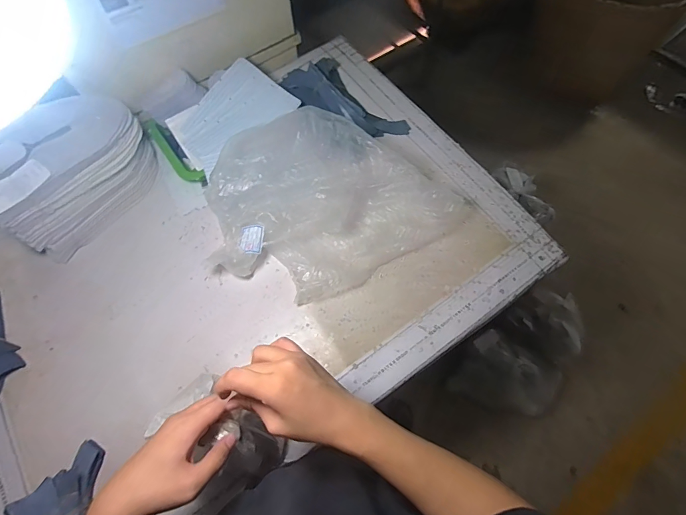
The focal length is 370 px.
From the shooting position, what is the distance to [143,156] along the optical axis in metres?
0.746

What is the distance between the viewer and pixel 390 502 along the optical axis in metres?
0.389

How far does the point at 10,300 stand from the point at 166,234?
291 millimetres

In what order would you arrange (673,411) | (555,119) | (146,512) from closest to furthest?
(146,512) < (673,411) < (555,119)

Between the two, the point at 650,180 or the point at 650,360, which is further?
the point at 650,180

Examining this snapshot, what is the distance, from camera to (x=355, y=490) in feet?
1.286

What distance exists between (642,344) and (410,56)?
1.951m

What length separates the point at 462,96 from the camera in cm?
231.3

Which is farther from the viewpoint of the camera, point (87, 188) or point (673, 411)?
point (673, 411)

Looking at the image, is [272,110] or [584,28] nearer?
[272,110]

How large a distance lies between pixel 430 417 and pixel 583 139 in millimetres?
1686

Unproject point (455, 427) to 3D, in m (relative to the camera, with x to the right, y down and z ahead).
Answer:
(0.428, 0.646, 1.409)

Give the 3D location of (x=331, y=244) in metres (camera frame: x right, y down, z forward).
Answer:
(-0.022, -0.024, 0.695)

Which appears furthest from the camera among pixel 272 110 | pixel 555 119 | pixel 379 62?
pixel 379 62

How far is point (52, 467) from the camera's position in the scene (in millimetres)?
565

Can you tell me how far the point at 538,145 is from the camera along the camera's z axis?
7.112ft

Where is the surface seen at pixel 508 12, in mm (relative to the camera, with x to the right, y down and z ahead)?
(894, -1324, 1997)

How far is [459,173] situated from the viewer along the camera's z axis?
75.5 centimetres

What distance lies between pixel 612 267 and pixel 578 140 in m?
0.757

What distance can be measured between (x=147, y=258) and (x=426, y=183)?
0.538 m

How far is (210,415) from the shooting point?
0.401 metres

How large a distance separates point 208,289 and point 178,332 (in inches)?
3.57

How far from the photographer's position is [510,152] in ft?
7.522
